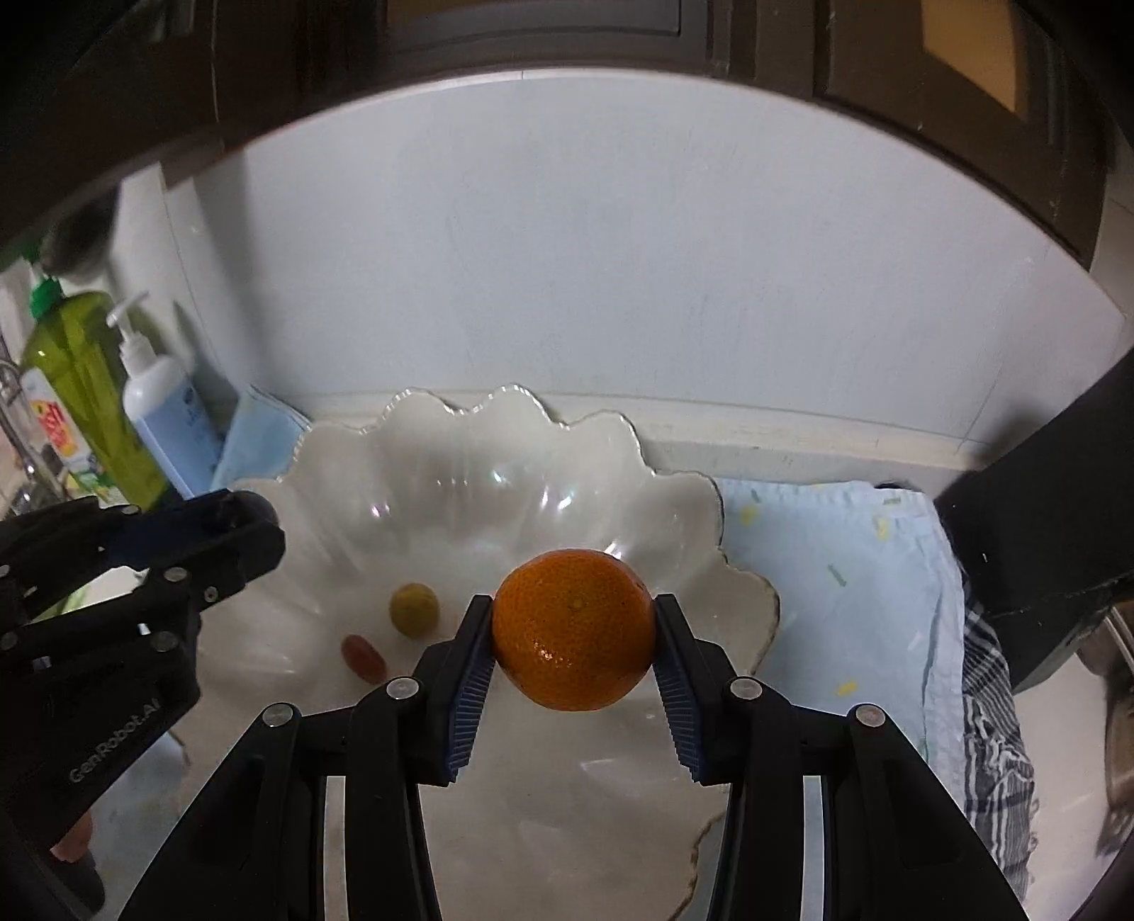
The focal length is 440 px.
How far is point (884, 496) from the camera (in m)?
0.233
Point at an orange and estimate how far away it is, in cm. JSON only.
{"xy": [573, 615], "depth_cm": 9.7}
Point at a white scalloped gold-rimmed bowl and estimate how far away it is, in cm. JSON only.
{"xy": [573, 813], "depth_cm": 14.4}
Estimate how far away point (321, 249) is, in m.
0.189
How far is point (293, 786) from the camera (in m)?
0.047
